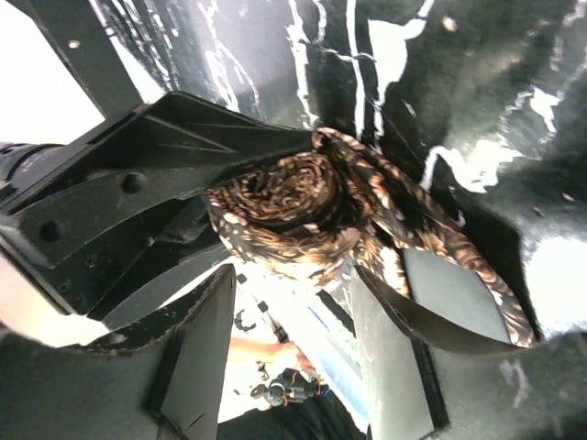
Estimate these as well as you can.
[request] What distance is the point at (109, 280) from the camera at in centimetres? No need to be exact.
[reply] Close to 17 cm.
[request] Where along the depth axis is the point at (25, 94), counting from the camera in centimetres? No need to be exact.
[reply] 68 cm from the camera.
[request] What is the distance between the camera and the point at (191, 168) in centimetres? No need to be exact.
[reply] Looks like 15 cm.
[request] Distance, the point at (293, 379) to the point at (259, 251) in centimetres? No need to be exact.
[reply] They're about 86 cm apart.
